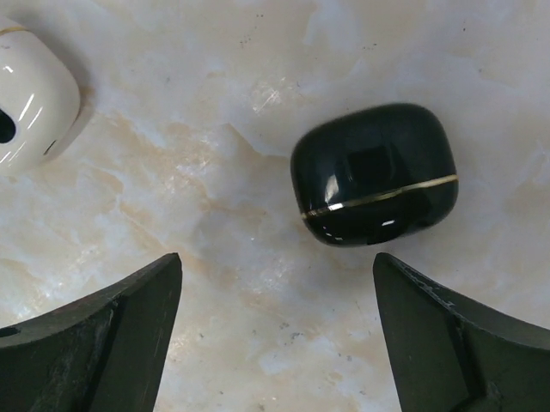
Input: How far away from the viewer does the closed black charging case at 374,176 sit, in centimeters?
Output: Estimated at 11.7 cm.
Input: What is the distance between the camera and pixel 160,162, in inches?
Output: Approximately 6.0 in.
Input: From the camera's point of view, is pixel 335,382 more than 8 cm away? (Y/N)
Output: Y.
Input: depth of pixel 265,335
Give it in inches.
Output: That's 6.9 in.
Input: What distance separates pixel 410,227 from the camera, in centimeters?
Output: Around 12.1 cm.
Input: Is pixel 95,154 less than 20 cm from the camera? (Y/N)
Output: Y.
